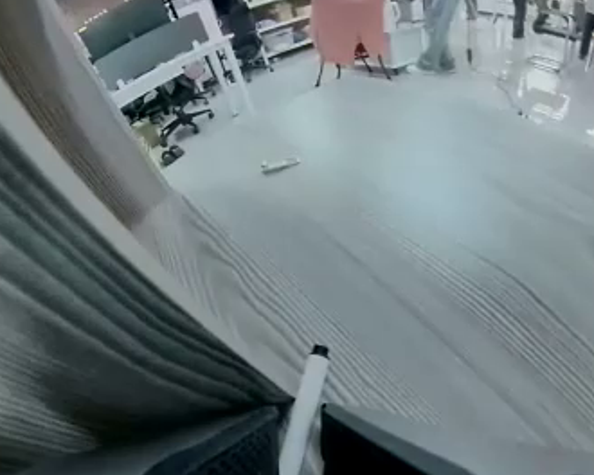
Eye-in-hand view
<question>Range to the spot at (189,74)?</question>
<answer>Roughly 243.4 cm.</answer>
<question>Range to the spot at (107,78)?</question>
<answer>Roughly 155.6 cm.</answer>
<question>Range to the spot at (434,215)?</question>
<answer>Roughly 16.7 cm.</answer>
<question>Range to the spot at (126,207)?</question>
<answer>Roughly 27.3 cm.</answer>
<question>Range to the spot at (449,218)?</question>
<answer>Roughly 16.3 cm.</answer>
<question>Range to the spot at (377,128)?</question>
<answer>Roughly 26.7 cm.</answer>
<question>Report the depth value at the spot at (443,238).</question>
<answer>Roughly 15.3 cm.</answer>
